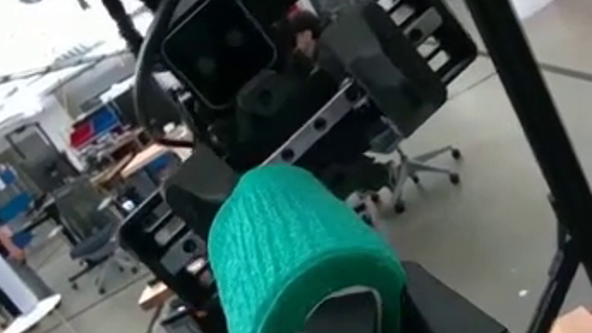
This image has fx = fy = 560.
Of the surface at (553, 134) and the surface at (280, 227), is the latter farther from the camera? (yes/no)
=> no
I want to know how far the surface at (489, 217) is from the camera. (in cm) A rough figure will do.
=> 276 centimeters
Out of the surface at (455, 181) and the surface at (325, 227), which is closer in?
=> the surface at (325, 227)
Is the camera more than 260 centimeters away from the surface at (388, 217)? (yes/no)
=> yes
So how far away from us is the surface at (471, 184) in this picture (cm)? A rough figure will do.
=> 316 centimeters
What is the direct line distance between the surface at (553, 134) and the surface at (489, 217) (cm)? A rough figure will do.
=> 231 centimeters
So how far is the surface at (325, 227) from the surface at (388, 217) (cm)? A rough figure will do.
=> 334 centimeters
